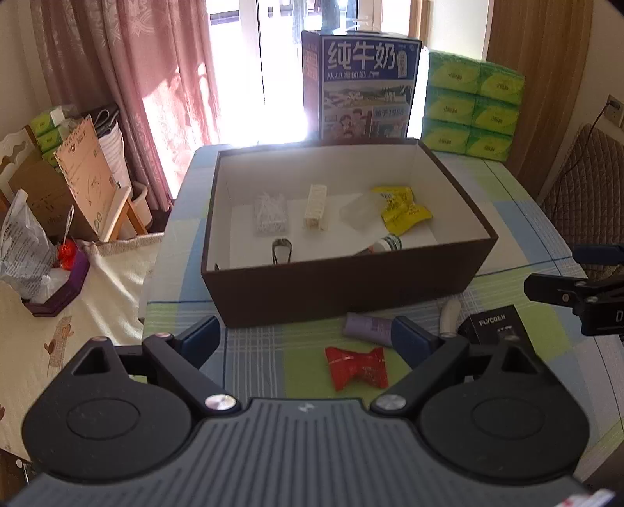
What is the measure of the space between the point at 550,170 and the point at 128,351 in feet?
4.37

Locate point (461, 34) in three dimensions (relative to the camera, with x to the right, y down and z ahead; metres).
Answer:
(0.457, -0.629, 0.589)

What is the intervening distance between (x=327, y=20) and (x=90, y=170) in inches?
66.03

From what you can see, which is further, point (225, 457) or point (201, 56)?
point (201, 56)

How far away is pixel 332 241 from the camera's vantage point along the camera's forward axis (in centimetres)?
45.9

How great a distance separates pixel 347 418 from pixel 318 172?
0.46 m

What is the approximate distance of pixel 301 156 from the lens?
462 mm

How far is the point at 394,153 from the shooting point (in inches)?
18.82

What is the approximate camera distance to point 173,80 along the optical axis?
1.21 m

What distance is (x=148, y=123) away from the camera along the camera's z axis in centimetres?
128.2

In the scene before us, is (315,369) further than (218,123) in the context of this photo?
No

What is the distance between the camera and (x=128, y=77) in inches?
41.85

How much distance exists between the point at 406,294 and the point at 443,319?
0.06m

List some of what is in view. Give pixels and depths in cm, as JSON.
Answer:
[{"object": "checked tablecloth", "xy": [257, 351], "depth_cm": 33.8}, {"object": "large open brown box", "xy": [343, 290], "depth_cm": 32.3}, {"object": "upright blue milk carton case", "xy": [365, 85], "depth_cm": 49.5}, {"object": "purple tube", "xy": [369, 328], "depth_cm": 33.3}, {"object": "yellow snack packet", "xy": [402, 207], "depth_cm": 48.1}, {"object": "black box printed FLYCO", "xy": [493, 323], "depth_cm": 30.1}]

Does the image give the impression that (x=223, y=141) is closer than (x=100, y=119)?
No

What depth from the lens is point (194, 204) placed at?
525 millimetres

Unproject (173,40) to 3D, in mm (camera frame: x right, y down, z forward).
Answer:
(-644, -1006, 1027)

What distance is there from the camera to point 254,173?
0.47 metres
